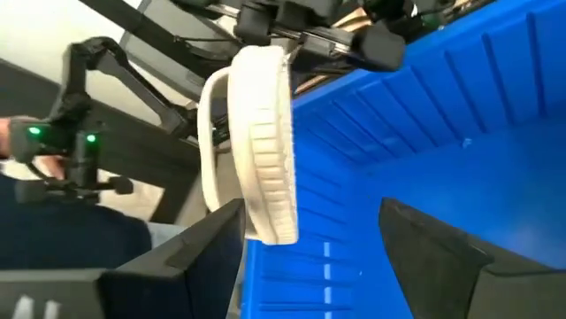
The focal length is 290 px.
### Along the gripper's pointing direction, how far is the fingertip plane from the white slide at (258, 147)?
0.008 m

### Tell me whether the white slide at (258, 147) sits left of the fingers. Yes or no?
yes

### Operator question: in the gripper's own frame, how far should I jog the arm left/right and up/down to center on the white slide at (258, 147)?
0.022 m to the left / 0.022 m up

